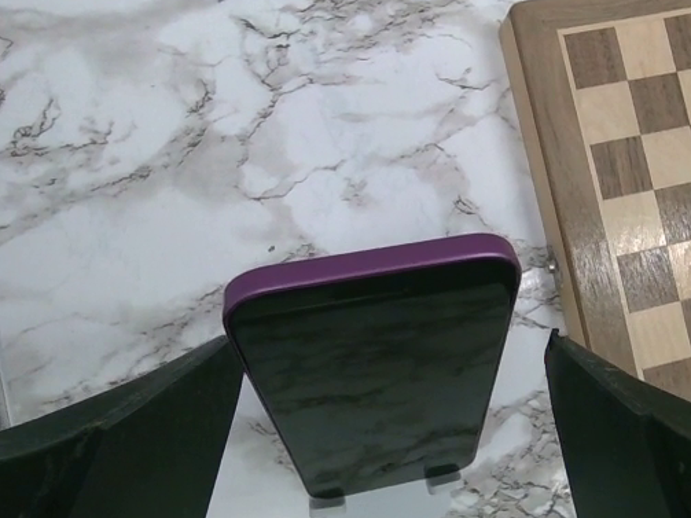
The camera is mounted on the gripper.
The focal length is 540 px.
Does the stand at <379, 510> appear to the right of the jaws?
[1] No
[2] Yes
[1]

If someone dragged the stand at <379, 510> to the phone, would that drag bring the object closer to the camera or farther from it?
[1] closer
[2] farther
[1]

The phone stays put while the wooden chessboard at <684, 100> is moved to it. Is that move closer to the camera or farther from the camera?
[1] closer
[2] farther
[1]

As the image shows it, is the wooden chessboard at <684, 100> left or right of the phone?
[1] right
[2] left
[1]

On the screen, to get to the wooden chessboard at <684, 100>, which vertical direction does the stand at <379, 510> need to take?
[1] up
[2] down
[1]

